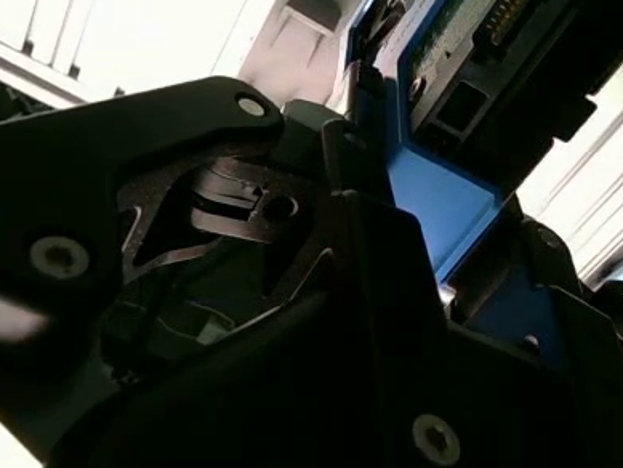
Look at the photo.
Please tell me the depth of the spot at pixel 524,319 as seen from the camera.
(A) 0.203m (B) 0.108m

B

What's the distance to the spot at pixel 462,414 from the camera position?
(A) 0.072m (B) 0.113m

A

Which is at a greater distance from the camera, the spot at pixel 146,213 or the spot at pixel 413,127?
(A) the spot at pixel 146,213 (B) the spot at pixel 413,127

B

